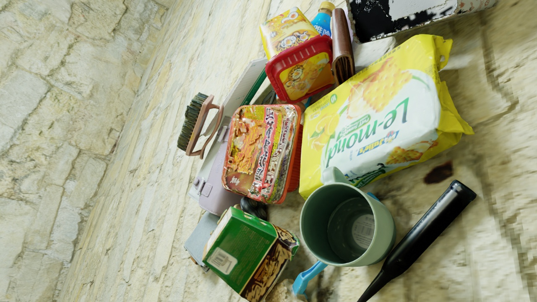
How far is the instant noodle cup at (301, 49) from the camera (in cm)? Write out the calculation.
Opposite edges: (278, 15), (316, 93)
Actual size across the line of sight ≈ 14.7 cm
Size in pixels = √((316 - 278)² + (93 - 15)²) = 87 px
Focal length ≈ 380 px
Depth = focal length · actual size / size in pixels = 380 · 14.7 / 87 = 64.2 cm
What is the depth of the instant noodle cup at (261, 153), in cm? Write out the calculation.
Opposite edges: (263, 105), (263, 203)
Actual size across the line of sight ≈ 17.2 cm
Size in pixels = 203 - 105 = 98 px
Depth = focal length · actual size / size in pixels = 380 · 17.2 / 98 = 66.7 cm
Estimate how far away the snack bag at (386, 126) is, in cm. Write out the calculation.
Opposite edges: (298, 190), (457, 110)
Actual size across the line of sight ≈ 23.6 cm
Size in pixels = √((457 - 298)² + (190 - 110)²) = 178 px
Depth = focal length · actual size / size in pixels = 380 · 23.6 / 178 = 50.4 cm
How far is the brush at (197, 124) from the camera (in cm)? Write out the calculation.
Opposite edges: (211, 94), (189, 156)
Actual size across the line of sight ≈ 14.0 cm
Size in pixels = √((211 - 189)² + (156 - 94)²) = 66 px
Depth = focal length · actual size / size in pixels = 380 · 14.0 / 66 = 80.6 cm
